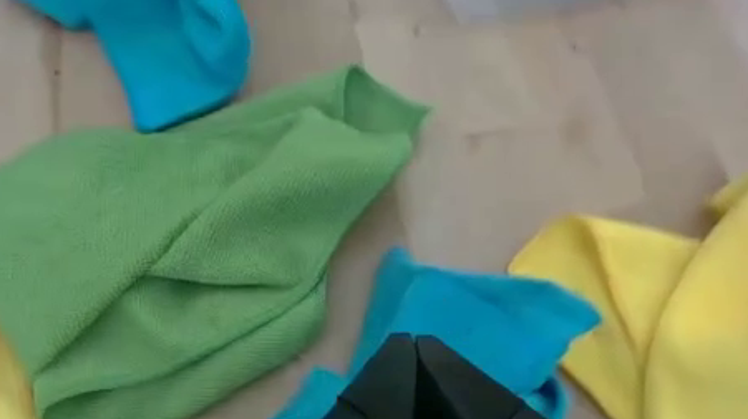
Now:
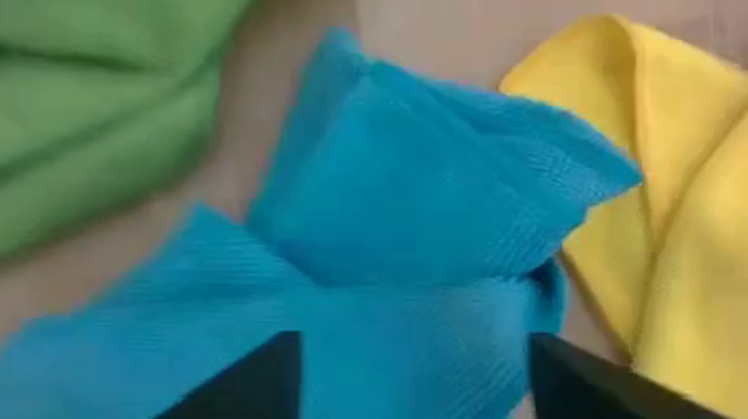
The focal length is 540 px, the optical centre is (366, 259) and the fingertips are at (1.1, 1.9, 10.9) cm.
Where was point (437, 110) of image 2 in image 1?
[463, 293]
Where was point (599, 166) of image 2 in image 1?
[568, 318]
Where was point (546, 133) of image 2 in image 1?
[532, 301]
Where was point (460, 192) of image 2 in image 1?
[484, 342]
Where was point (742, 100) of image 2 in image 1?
[682, 259]
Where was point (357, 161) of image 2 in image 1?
[418, 328]
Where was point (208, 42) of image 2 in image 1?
[318, 266]
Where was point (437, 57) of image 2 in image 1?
[462, 254]
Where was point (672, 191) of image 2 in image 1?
[646, 327]
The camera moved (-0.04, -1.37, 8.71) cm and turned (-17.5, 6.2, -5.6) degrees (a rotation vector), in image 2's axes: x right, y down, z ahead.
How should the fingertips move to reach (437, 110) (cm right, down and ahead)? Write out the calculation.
In image 1: (463, 293)
Lens distortion: small
Without the rotation = (463, 293) rotated by (17.5, -6.2, 5.6) degrees = (409, 133)
Disparity in x = 409 − 437 = -28 px
Pixels from centre = 409 − 366 = 43 px
Depth = (focal length × move right − pixels from centre × move ahead) / disparity = (540 × (-0.04) − 43 × 8.71) / (-28) = (-21.6 − 374.53) / (-28) = -396.13 / (-28) = 14.1 cm
Right of the camera = (x − centre x) × depth / focal length = (437 − 366) × 14.1 / 540 = 1.9 cm
Down from the camera = (y − centre y) × depth / focal length = (110 − 259) × 14.1 / 540 = -3.9 cm
Offset = (right, down, depth) − fingertips = (1.9, -3.9, 14.1) − (1.1, 1.9, 10.9) = (0.8, -5.8, 3.2) cm
If I closed now, would that point be between the fingertips? no
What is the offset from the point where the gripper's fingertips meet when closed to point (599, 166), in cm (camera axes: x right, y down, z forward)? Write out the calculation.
In image 1: (568, 318)
Lens distortion: small
Without the rotation = (568, 318) rotated by (17.5, -6.2, 5.6) degrees = (506, 169)
Disparity in x = 506 − 599 = -93 px
Pixels from centre = 506 − 366 = 140 px
Depth = (focal length × move right − pixels from centre × move ahead) / disparity = (540 × (-0.04) − 140 × 8.71) / (-93) = (-21.6 − 1219.4) / (-93) = -1241 / (-93) = 13.3 cm
Right of the camera = (x − centre x) × depth / focal length = (599 − 366) × 13.3 / 540 = 5.7 cm
Down from the camera = (y − centre y) × depth / focal length = (166 − 259) × 13.3 / 540 = -2.3 cm
Offset = (right, down, depth) − fingertips = (5.7, -2.3, 13.3) − (1.1, 1.9, 10.9) = (4.6, -4.2, 2.4) cm
If I closed now, would that point be between the fingertips? no
